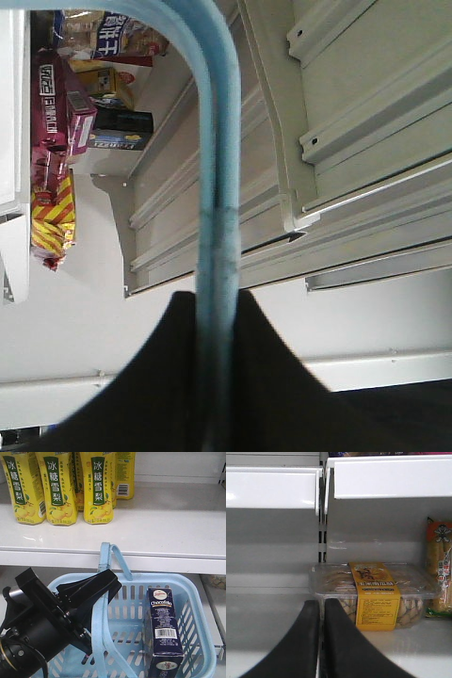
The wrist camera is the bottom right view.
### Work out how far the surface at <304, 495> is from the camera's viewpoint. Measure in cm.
About 20.6cm.

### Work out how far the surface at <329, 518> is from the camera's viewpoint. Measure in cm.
About 56.7cm.

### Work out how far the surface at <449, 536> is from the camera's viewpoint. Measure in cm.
About 55.3cm.

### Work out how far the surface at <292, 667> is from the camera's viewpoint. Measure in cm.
About 6.7cm.

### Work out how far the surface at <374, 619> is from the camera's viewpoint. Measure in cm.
About 48.5cm.

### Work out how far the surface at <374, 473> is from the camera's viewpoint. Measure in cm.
About 19.8cm.

